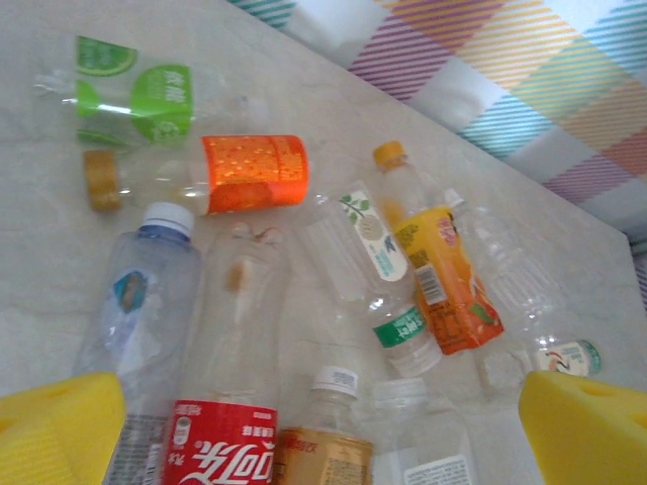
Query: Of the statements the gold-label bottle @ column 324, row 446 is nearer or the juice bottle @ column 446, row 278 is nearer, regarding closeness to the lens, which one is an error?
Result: The juice bottle is nearer.
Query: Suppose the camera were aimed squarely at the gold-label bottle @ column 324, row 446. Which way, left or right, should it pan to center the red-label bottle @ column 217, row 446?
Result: Left.
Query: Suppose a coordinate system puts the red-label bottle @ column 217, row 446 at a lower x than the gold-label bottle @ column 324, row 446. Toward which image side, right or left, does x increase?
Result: Right.
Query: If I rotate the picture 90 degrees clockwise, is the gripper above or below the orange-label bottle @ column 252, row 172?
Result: Below.
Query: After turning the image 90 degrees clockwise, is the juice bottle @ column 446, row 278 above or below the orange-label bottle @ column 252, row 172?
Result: Below.
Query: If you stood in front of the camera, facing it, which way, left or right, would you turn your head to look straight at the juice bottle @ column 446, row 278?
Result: Left.
